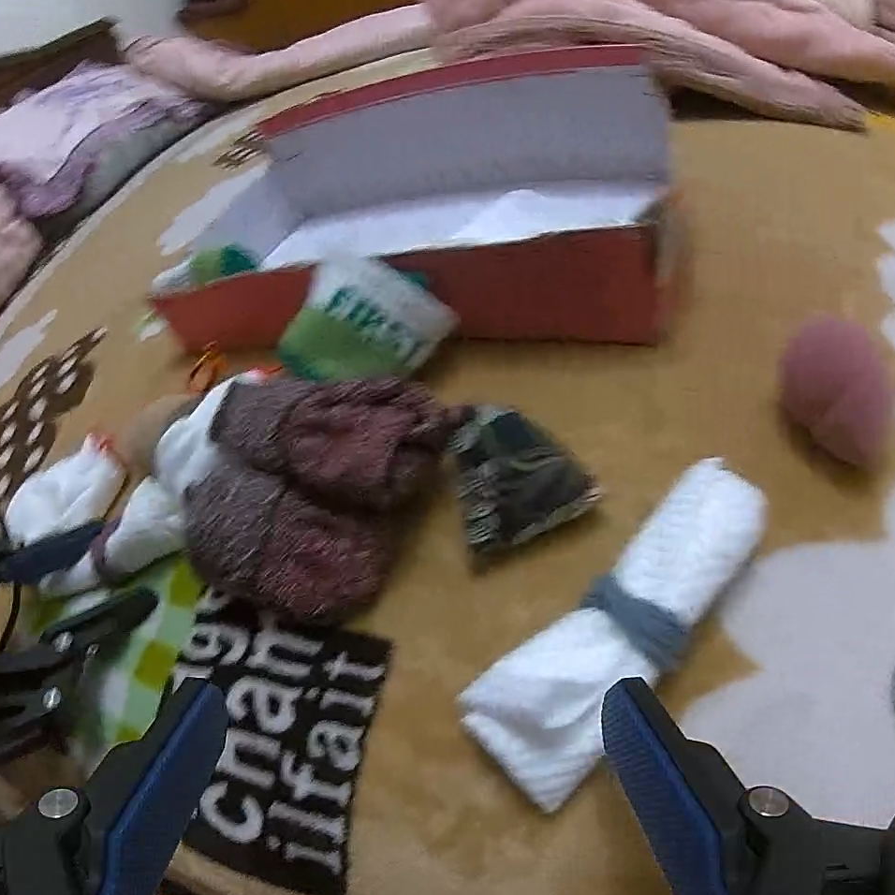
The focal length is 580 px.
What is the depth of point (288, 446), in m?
0.178
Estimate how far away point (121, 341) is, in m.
0.392
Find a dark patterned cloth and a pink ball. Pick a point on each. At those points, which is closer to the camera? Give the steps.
Dark patterned cloth: at (519, 481), depth: about 16.7 cm
Pink ball: at (835, 389), depth: about 13.6 cm
Comparison: 13.6 < 16.7
Closer to the camera: pink ball
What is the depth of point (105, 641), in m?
0.209
